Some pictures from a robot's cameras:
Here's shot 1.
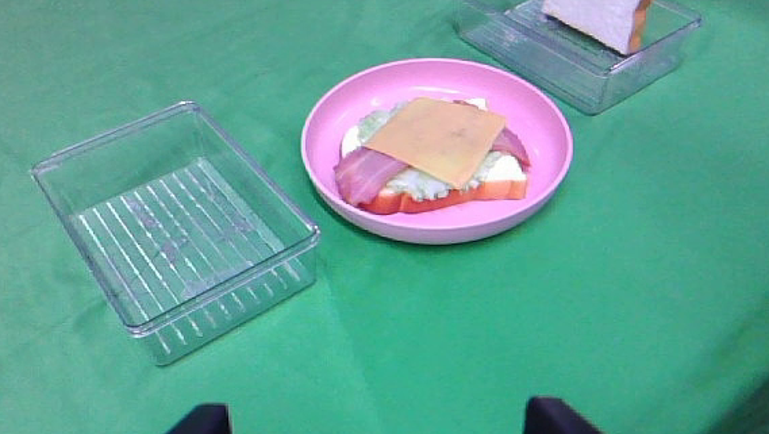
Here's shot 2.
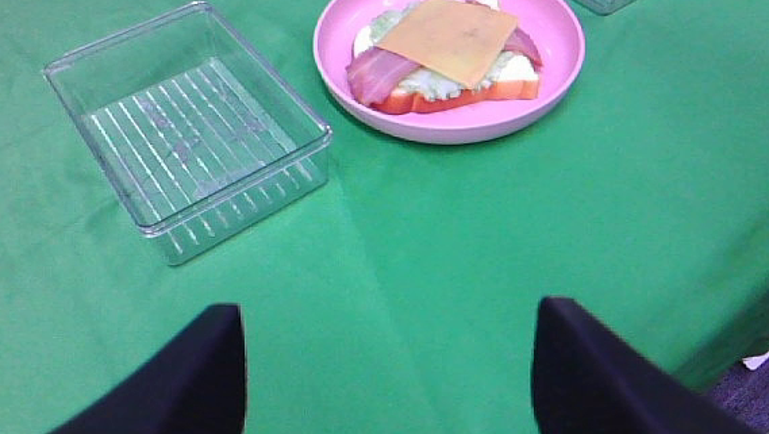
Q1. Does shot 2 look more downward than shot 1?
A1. yes

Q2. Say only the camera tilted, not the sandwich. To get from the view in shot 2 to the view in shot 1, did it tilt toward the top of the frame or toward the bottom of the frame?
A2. toward the top of the frame

